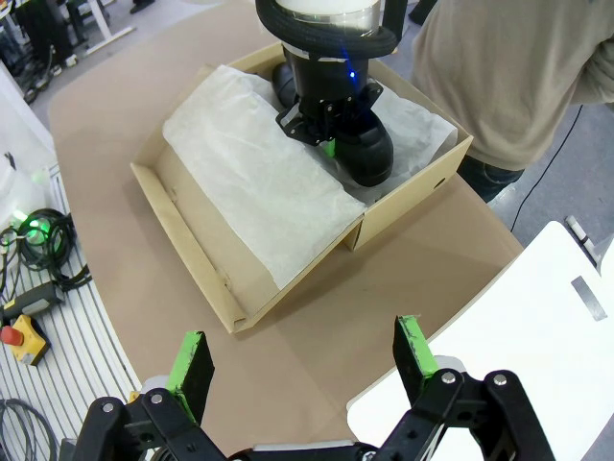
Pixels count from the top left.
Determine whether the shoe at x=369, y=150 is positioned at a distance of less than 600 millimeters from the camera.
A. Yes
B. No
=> A. Yes
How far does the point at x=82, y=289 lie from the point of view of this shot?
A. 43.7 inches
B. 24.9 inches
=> B. 24.9 inches
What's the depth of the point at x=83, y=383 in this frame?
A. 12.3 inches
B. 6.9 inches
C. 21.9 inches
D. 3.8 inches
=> C. 21.9 inches
